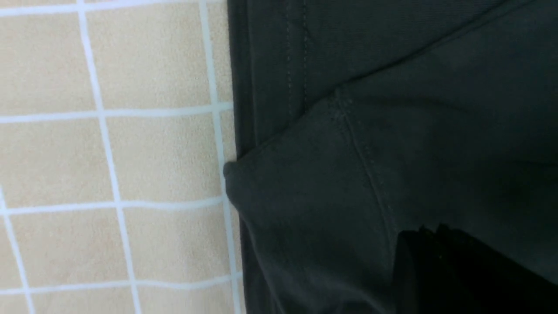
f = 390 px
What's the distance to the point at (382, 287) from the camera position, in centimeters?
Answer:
16.9 centimeters
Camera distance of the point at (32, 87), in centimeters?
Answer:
14.4 centimeters
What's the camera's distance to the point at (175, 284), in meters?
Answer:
0.173 meters
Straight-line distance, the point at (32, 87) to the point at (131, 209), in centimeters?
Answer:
5.8 centimeters
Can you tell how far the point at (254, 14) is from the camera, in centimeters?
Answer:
14.4 centimeters
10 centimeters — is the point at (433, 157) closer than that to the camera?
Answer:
nope
